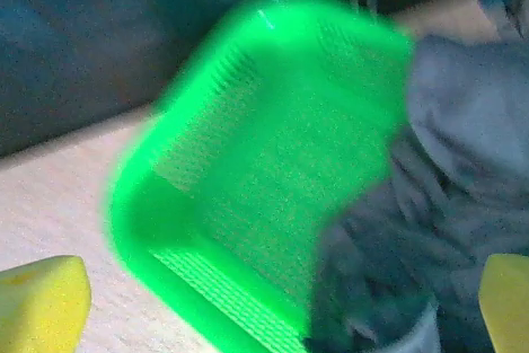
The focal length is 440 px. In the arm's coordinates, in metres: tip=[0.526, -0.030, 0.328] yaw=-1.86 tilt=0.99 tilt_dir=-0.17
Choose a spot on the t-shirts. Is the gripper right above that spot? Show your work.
T-shirts: at (495, 142)
Going straight down, the gripper lands at: (349, 336)
Offset right in the image ≈ 0.110 m
Offset up in the image ≈ 0.114 m
Image right, in the arm's axes = (cos(yaw), sin(yaw)) = (cos(-1.86), sin(-1.86)) = (-0.285, -0.958)
Image up, in the arm's axes = (-sin(yaw), cos(yaw)) = (0.958, -0.285)
Move = offset right × image right + offset up × image up = 0.110 × (-0.285, -0.958) + 0.114 × (0.958, -0.285) = (0.078, -0.138) m
New position = tip + move = (0.526, -0.030) + (0.078, -0.138) = (0.604, -0.168) m
Distance to move = √(0.078² + (-0.138)²) = 0.159 m
Lined up (within 0.02 m)? 0.159 ≥ 0.02, so no
